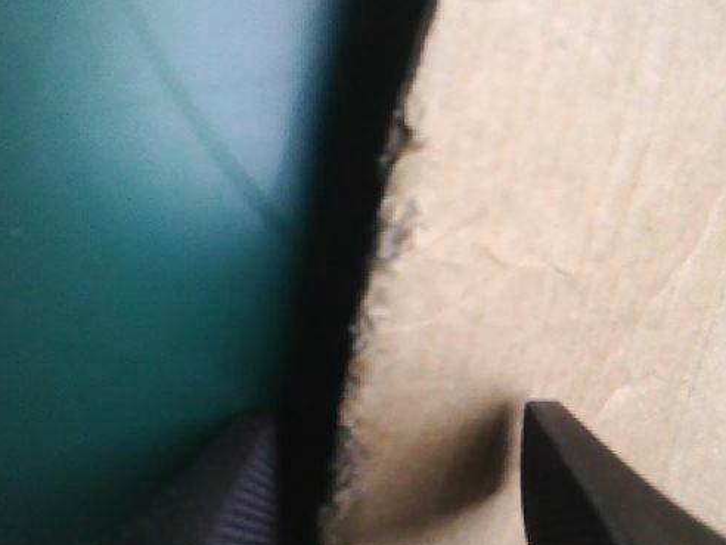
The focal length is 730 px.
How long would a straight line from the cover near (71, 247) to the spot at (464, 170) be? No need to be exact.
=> 2 inches
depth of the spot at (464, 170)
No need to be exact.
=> 4 inches
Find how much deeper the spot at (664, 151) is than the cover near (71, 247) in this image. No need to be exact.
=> 1 inch
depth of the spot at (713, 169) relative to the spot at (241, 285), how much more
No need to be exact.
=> 1 inch
